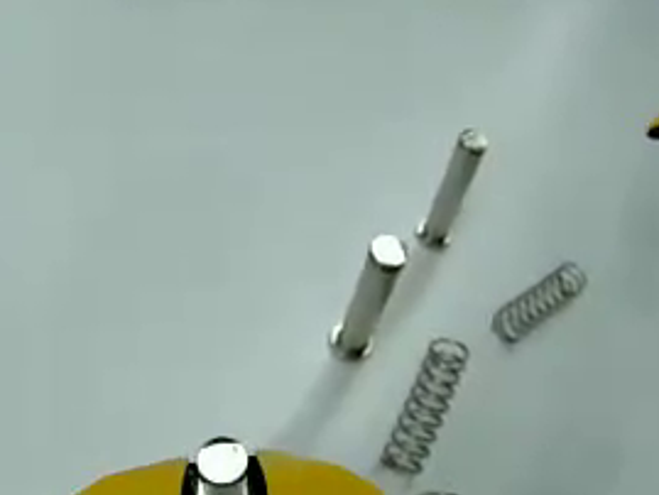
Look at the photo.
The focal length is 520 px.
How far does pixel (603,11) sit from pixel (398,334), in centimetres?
about 50.6 centimetres
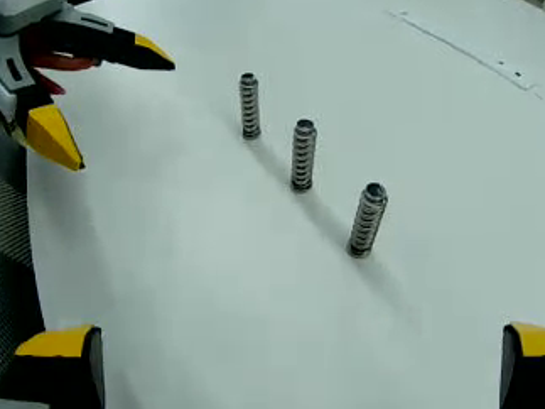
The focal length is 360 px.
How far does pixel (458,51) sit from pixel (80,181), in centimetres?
about 51.2 centimetres
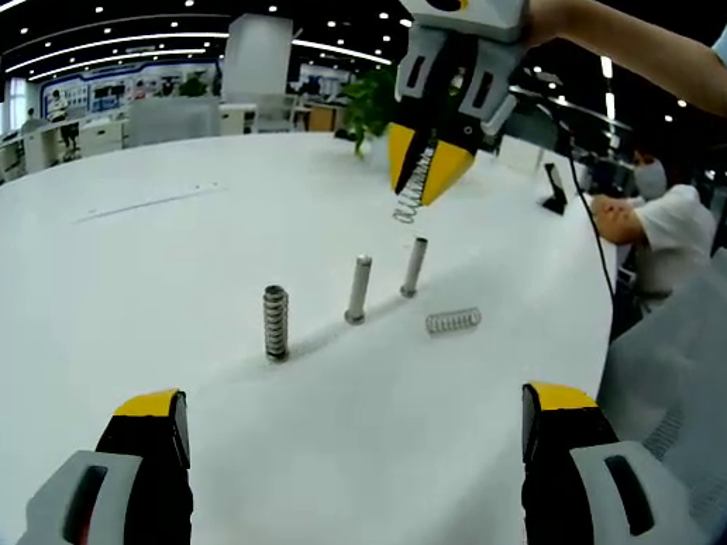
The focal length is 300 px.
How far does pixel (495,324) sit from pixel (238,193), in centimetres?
about 42.5 centimetres
